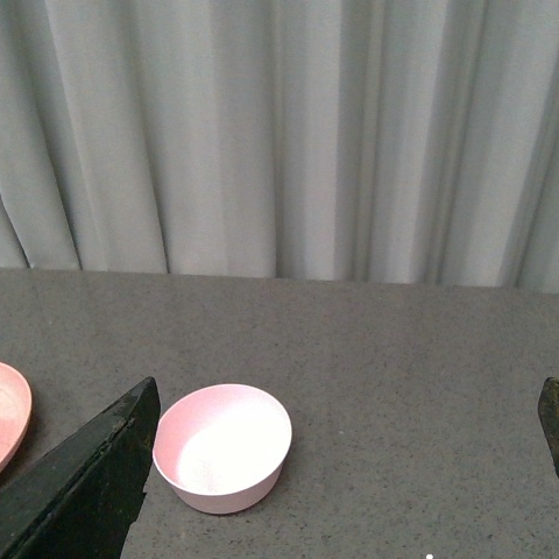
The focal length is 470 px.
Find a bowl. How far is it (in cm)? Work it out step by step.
Position in the image: (223, 441)
Endpoints: (199, 510), (241, 384)
Apparent span = √((241 − 199)² + (510 − 384)²) = 133 px
Real span ≈ 12.2 cm
Distance from the camera = focal length × real span / apparent span = 470 × 12.2 / 133 = 43.1 cm
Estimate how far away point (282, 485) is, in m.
0.415
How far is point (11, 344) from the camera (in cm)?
59.1
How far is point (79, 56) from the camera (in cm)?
56.2
